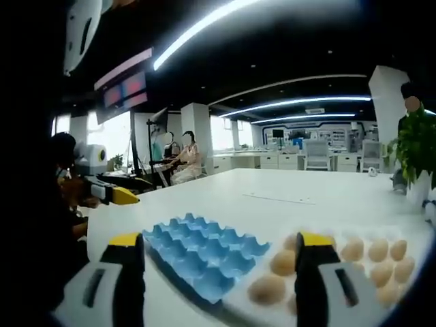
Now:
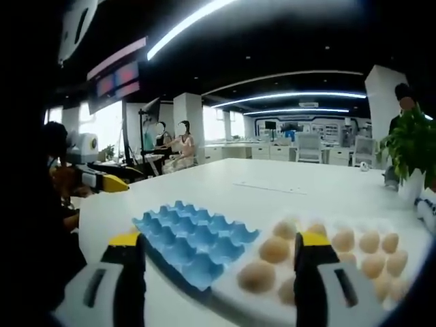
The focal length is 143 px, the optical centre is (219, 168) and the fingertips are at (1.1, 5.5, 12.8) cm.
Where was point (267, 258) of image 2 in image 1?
[277, 271]
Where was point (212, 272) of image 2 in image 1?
[223, 285]
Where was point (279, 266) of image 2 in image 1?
[289, 279]
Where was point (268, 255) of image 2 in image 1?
[278, 268]
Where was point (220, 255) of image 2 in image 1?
[231, 268]
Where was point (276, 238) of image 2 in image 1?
[287, 251]
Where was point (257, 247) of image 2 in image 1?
[268, 260]
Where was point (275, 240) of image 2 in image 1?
[286, 254]
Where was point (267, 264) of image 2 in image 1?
[277, 277]
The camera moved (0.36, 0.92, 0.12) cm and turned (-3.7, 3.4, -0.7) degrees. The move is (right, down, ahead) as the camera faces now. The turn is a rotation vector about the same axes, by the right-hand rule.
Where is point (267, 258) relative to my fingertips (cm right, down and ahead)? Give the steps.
In image 1: (277, 271)
Lens distortion: too large to triangulate
Depth ≈ 15.1 cm
Right of the camera ≈ 6.1 cm
Down from the camera ≈ 11.6 cm
From the fingertips = (right, down, depth) − fingertips = (6.1, 11.6, 15.1) − (1.1, 5.5, 12.8) = (5.0, 6.1, 2.3) cm
Is that point where the fingertips would close? no
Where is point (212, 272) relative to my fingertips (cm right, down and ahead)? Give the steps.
In image 1: (223, 285)
Lens distortion: too large to triangulate
Depth ≈ 15.0 cm
Right of the camera ≈ -0.9 cm
Down from the camera ≈ 13.4 cm
From the fingertips = (right, down, depth) − fingertips = (-0.9, 13.4, 15.0) − (1.1, 5.5, 12.8) = (-2.0, 7.9, 2.2) cm
Is that point where the fingertips would close? no
